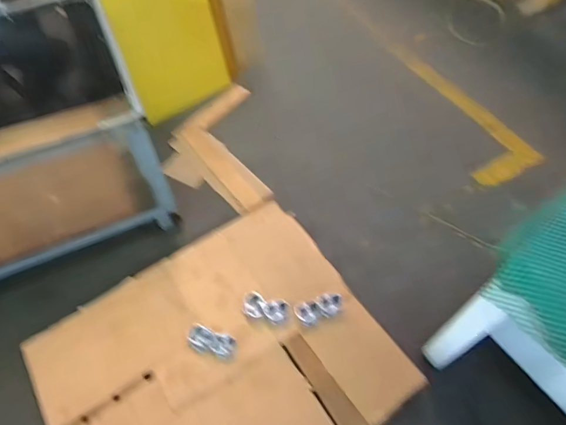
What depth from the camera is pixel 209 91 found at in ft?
6.465

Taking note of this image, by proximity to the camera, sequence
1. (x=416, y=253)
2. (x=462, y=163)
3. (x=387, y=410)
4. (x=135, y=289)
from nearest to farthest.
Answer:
(x=387, y=410), (x=135, y=289), (x=416, y=253), (x=462, y=163)

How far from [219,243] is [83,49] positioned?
4.189ft

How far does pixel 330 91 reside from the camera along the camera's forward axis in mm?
2372

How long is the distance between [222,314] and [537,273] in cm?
91.8

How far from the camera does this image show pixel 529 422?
4.076 ft

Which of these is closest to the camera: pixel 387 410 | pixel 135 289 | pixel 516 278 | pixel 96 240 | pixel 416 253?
pixel 516 278

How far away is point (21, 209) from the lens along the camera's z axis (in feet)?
4.015

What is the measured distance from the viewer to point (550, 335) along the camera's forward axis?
2.408ft

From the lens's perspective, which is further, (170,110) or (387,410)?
(170,110)

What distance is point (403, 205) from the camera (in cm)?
169.1

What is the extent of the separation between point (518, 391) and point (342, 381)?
1.845ft

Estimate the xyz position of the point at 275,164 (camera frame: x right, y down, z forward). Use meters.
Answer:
(-0.035, -0.230, 1.966)

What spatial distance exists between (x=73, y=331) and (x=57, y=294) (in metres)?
0.369

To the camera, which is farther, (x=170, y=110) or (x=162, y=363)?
(x=170, y=110)

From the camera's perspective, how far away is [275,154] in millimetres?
1956

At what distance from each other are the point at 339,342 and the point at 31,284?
46.56 inches

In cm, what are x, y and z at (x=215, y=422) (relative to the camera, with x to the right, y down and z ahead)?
(-19.7, 61.0, 118.6)

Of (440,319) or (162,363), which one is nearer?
(162,363)

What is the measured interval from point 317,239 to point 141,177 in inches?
34.73

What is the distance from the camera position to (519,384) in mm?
1289

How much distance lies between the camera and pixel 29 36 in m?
1.934

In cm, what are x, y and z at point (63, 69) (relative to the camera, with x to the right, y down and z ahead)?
(-108.0, -70.2, 200.5)
